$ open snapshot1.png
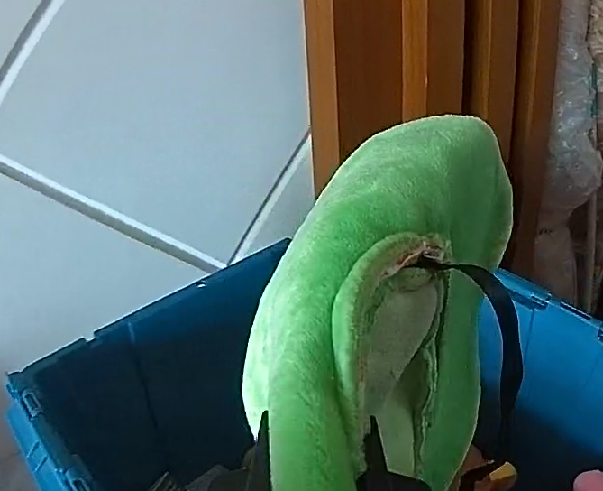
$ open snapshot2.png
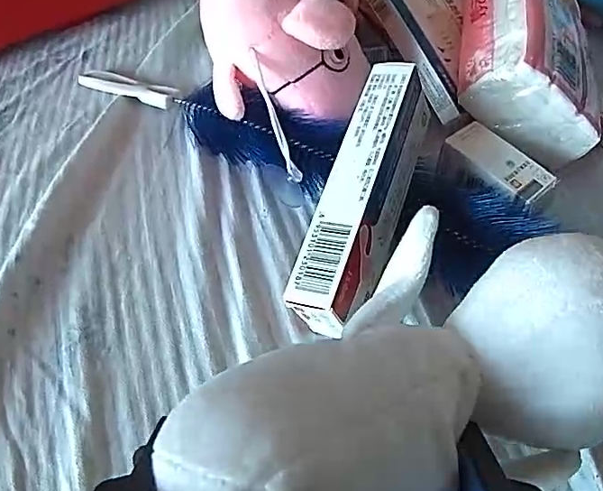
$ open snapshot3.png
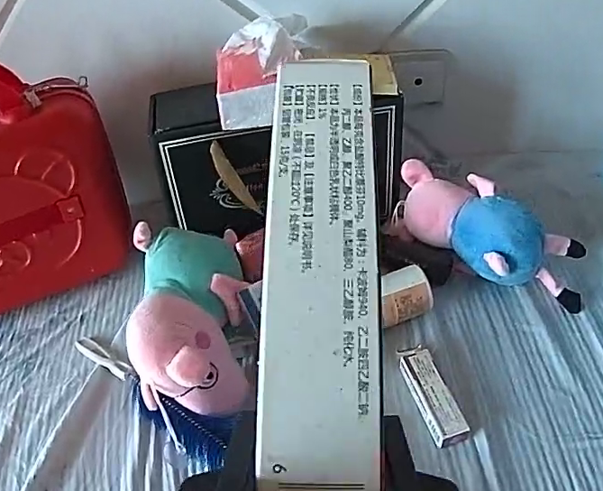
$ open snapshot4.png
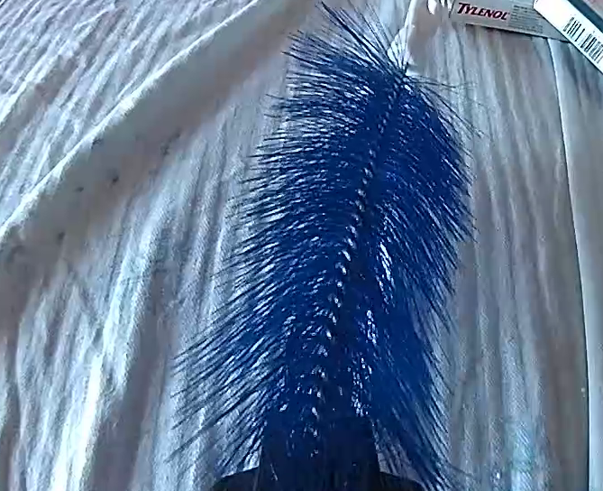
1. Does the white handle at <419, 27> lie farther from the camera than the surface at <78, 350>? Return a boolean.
true
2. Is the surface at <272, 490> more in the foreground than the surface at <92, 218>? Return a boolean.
true
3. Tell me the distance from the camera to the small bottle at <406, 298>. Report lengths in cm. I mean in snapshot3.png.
About 55.1 centimeters.
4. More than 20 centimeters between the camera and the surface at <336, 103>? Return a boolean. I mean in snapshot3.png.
false
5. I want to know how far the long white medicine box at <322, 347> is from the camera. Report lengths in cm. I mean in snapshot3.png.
The camera is 10.1 centimeters from the long white medicine box at <322, 347>.
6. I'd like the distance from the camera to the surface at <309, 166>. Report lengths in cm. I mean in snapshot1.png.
Maybe 85.2 centimeters.
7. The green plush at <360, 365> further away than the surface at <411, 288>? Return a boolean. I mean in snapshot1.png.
false
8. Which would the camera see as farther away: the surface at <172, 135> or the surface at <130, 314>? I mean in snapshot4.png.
The farther one is the surface at <172, 135>.
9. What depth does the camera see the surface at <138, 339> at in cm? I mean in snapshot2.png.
Roughly 25.2 centimeters.
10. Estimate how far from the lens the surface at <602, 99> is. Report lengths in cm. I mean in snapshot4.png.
24.2 centimeters.
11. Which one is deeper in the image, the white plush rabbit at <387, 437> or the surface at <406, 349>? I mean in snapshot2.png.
The surface at <406, 349> is more distant.
